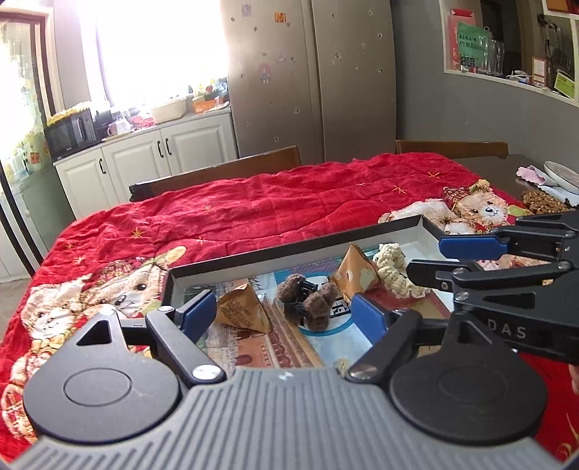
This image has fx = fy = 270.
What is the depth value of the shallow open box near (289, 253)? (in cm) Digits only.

30

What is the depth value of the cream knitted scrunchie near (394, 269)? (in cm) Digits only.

25

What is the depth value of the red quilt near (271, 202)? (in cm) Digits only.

45

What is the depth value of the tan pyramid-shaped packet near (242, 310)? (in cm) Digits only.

23

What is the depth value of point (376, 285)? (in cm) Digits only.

26

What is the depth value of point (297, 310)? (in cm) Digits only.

23

